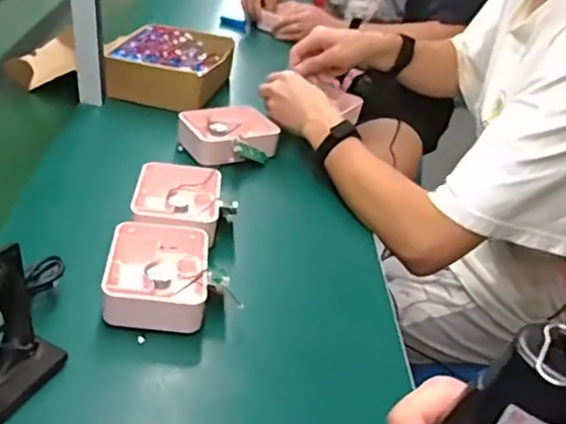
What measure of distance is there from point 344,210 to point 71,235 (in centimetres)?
34.7

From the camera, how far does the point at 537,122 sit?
2.227 ft

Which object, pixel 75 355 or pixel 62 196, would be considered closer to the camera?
pixel 75 355

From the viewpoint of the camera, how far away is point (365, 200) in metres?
0.758

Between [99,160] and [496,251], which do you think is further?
[496,251]

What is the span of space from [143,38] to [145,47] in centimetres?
4.0

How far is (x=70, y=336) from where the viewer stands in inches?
20.36

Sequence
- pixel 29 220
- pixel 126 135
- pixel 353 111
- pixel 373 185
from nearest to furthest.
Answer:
pixel 29 220 → pixel 373 185 → pixel 126 135 → pixel 353 111

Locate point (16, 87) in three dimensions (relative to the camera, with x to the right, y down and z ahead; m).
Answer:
(-0.464, -0.220, 0.968)

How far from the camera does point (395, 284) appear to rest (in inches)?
37.16

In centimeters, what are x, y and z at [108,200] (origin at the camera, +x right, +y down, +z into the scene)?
(-22.8, -1.6, 73.6)

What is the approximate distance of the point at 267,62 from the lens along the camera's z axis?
4.495 ft

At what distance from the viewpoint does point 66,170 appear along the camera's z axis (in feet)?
2.524

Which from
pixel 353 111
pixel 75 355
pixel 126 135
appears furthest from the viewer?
pixel 353 111

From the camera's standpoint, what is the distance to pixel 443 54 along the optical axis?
3.432 ft

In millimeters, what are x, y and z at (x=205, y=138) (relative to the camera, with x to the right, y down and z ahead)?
(-113, -103, 826)

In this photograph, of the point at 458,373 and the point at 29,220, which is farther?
the point at 458,373

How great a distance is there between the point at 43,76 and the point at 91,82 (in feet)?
0.454

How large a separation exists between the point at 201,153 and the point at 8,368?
1.483 feet

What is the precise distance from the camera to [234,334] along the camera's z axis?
567mm

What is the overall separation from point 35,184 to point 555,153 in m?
0.595

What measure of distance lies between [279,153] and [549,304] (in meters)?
0.424

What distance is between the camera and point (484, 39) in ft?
3.428
